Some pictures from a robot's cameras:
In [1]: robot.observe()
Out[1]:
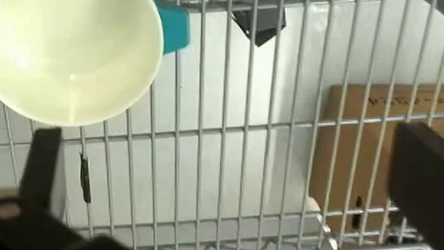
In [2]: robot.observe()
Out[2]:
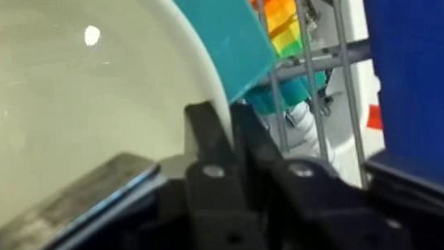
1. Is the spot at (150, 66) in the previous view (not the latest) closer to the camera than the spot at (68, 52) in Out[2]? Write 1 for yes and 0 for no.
0
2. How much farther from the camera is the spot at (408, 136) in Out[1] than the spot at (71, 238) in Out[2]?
6 cm
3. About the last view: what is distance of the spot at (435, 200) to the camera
About 13 cm
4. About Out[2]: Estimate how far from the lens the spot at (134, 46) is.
About 19 cm
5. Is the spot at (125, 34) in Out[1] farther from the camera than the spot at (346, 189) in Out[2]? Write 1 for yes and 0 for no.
1
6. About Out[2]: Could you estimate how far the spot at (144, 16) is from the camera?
About 18 cm
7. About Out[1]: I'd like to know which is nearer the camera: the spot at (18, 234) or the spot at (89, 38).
The spot at (18, 234)
